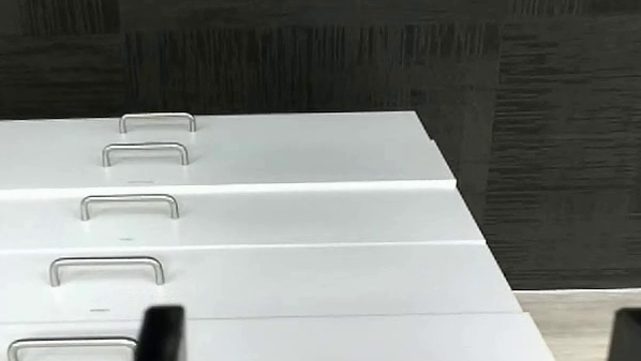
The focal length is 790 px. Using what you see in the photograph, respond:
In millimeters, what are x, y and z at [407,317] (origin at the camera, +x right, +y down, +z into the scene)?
(77, 123, 702)

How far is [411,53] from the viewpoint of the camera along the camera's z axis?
1.333m

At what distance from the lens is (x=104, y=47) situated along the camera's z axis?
1292mm

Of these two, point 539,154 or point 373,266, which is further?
point 539,154

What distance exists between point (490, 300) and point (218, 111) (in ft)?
2.410

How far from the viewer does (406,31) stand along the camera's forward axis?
1318 mm

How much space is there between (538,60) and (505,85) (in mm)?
63

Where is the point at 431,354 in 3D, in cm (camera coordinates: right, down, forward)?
(9.1, 14.4, 65.0)

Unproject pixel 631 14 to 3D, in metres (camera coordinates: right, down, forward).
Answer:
(0.492, -0.261, 1.336)

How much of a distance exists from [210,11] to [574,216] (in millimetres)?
740

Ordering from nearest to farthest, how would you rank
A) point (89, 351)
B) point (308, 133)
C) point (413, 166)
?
point (89, 351), point (413, 166), point (308, 133)

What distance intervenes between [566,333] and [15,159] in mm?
1091

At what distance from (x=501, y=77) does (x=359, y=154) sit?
402 millimetres

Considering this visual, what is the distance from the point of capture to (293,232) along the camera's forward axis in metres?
0.857

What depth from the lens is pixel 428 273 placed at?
77.5 centimetres

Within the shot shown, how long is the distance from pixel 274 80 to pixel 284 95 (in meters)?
0.031

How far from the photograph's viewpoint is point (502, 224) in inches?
57.59

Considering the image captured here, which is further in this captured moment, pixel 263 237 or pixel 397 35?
pixel 397 35

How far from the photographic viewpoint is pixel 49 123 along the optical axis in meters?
1.193

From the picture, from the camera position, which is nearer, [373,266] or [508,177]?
[373,266]

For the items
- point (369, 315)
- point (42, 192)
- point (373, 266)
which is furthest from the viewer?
point (42, 192)

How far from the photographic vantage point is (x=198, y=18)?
128.5cm

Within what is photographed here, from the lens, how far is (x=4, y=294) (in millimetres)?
727
